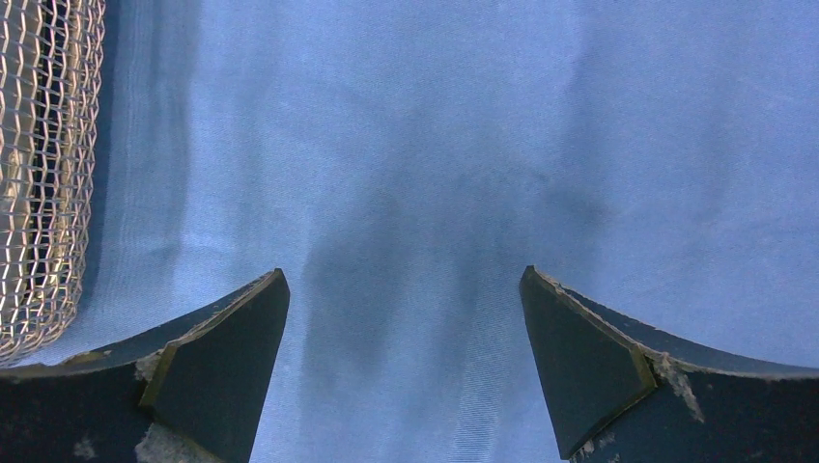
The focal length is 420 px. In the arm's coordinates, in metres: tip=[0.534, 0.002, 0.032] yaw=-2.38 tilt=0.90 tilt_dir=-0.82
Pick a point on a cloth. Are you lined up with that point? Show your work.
Cloth: pixel (399, 149)
Spot straight below the gripper: (403, 275)
Error right in the image ≈ -0.002 m
Error up in the image ≈ 0.050 m
Image right, in the arm's axes = (cos(yaw), sin(yaw)) = (cos(-2.38), sin(-2.38)) = (-0.724, -0.690)
Image up, in the arm's axes = (-sin(yaw), cos(yaw)) = (0.690, -0.724)
Move = error right × image right + error up × image up = -0.002 × (-0.724, -0.690) + 0.050 × (0.690, -0.724) = (0.036, -0.035) m
Target = tip + move = (0.534, 0.002) + (0.036, -0.035) = (0.570, -0.033) m
Distance to move = √(0.036² + (-0.035)²) = 0.050 m
Lined up (within 0.02 m)? 0.050 ≥ 0.02, so no
